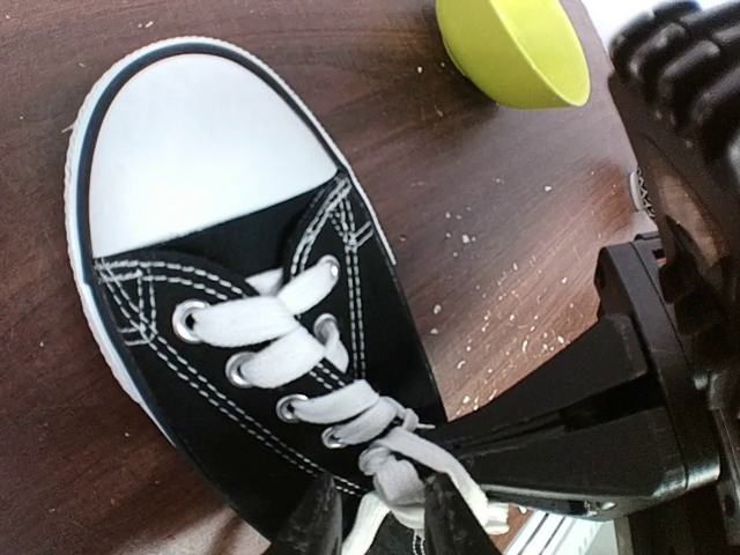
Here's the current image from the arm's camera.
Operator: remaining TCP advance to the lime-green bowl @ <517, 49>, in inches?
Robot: 4.5 in.
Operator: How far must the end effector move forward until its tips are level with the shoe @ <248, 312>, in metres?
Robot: 0.007 m.
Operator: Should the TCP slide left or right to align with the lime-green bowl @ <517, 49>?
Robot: Right.
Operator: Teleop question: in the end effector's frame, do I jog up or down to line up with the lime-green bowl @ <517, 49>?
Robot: Up.
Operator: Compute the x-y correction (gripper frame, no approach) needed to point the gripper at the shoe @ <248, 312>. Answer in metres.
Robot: Left: 0.029 m and up: 0.049 m.
